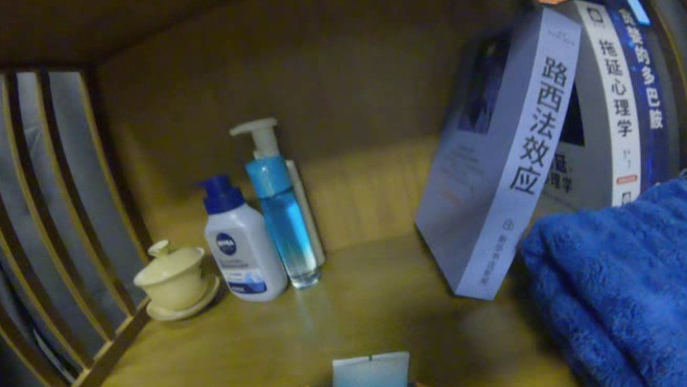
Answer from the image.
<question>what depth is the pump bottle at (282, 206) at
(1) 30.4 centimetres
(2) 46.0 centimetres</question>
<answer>1</answer>
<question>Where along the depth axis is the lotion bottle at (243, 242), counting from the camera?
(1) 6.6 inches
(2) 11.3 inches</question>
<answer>2</answer>
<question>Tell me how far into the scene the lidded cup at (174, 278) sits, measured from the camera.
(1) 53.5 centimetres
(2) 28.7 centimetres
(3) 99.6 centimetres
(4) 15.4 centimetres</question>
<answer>2</answer>
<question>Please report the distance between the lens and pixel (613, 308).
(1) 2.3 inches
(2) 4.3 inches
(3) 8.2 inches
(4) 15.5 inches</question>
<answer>2</answer>
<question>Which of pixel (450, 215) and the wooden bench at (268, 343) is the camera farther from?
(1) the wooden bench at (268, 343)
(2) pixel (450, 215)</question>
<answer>2</answer>
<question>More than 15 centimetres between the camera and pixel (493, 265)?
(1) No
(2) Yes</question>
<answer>2</answer>
